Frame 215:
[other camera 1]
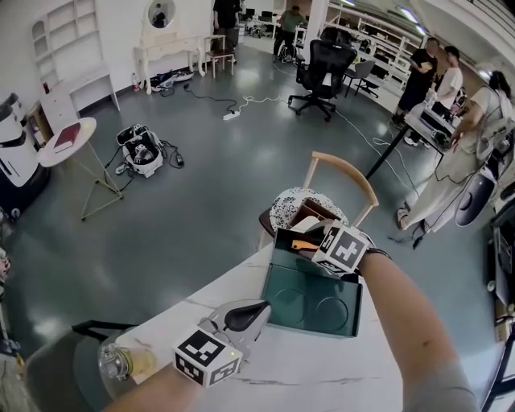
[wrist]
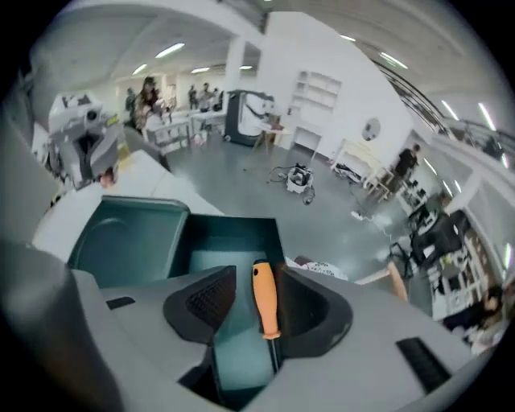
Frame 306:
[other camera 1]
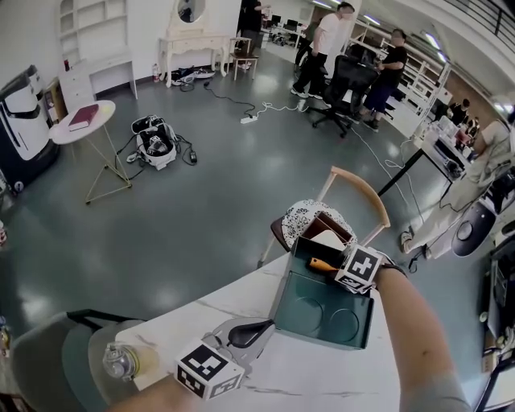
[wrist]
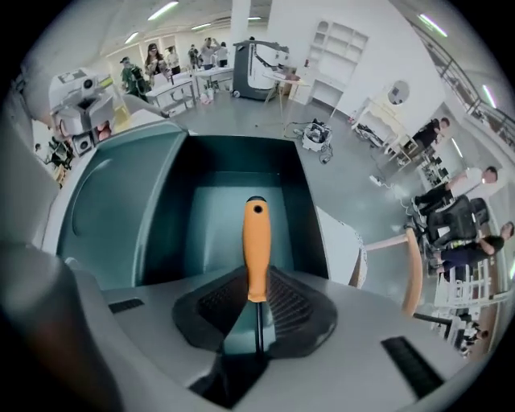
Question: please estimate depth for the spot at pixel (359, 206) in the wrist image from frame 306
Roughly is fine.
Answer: About 1.1 meters

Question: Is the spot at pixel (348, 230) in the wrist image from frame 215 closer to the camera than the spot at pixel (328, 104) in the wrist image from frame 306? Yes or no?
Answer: Yes

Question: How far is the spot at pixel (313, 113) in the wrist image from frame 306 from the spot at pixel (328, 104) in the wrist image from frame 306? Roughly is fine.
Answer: About 0.9 meters

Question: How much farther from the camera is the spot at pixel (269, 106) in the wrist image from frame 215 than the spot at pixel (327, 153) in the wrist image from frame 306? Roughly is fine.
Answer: 0.9 meters

